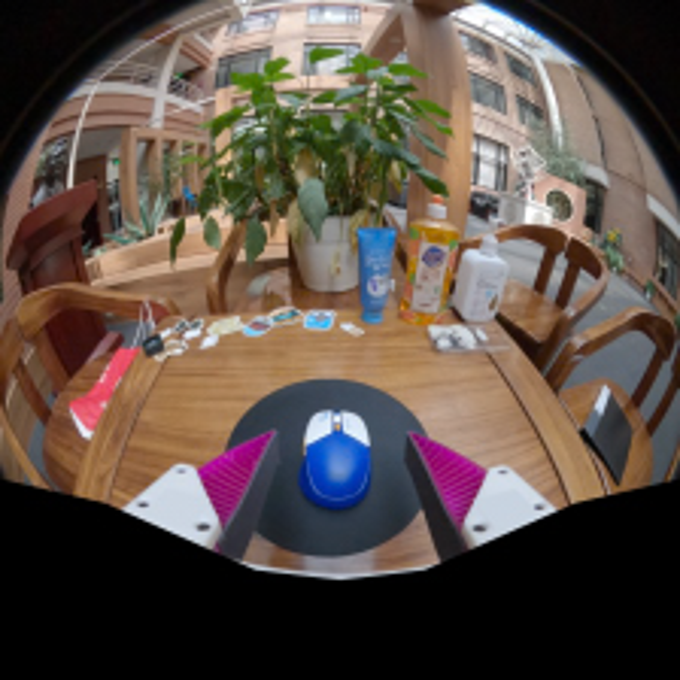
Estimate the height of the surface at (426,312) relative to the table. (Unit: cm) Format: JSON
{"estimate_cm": 2.6}

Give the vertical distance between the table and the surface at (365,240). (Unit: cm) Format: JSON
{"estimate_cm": 14.1}

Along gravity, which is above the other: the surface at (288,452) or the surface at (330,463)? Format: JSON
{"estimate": "surface at (330,463)"}

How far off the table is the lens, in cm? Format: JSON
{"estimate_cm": 24.1}

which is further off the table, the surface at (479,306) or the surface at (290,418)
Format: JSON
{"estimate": "surface at (479,306)"}

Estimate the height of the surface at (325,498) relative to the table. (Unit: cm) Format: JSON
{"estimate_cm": 2.6}

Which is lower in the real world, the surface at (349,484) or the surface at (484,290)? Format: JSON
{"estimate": "surface at (349,484)"}

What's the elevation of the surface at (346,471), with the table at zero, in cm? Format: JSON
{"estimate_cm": 3.8}

